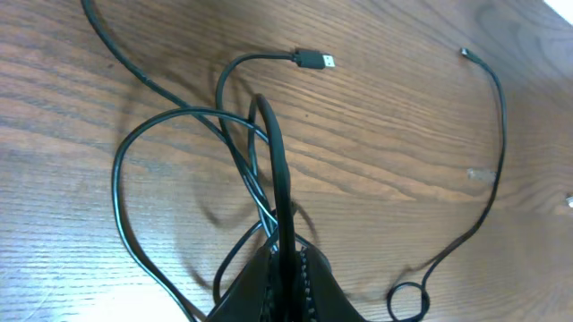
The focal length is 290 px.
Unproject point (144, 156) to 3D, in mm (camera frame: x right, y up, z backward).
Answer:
(-103, 3, -208)

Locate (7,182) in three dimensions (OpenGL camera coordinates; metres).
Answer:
(-0.169, -0.013, -0.173)

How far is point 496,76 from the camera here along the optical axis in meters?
0.417

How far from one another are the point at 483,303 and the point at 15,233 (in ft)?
1.772

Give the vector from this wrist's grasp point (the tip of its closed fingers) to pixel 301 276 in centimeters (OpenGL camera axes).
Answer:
(0.4, 0.1, 1.4)

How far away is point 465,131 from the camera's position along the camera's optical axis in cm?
38.7

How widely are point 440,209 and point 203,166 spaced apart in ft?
0.985

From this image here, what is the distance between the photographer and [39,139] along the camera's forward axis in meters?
0.180

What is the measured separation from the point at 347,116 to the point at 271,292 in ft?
0.786

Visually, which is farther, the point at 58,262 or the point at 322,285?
the point at 58,262

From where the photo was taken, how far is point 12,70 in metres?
0.173

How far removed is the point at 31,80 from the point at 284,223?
19.1 centimetres

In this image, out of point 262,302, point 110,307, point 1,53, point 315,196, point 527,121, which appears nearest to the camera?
point 262,302

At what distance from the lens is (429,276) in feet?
1.183

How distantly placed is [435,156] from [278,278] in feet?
1.093

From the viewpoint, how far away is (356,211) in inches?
11.89

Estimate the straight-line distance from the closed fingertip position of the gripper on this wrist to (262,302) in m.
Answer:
0.033

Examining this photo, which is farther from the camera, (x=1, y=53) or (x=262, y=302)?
(x=1, y=53)

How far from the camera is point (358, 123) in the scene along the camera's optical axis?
11.80 inches

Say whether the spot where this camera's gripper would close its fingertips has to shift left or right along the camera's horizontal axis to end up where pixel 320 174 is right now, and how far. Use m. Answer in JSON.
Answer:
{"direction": "right", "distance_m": 0.031}

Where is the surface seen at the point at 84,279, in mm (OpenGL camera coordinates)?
(-137, -79, -193)

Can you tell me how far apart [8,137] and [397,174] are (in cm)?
33.1

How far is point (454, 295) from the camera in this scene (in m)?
0.387

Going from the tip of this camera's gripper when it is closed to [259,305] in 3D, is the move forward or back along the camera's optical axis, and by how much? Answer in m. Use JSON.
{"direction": "back", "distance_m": 0.034}

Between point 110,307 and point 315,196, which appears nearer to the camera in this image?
point 110,307

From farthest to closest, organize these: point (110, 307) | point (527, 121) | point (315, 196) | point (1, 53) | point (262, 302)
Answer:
point (527, 121) → point (315, 196) → point (110, 307) → point (1, 53) → point (262, 302)

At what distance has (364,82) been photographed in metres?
0.302
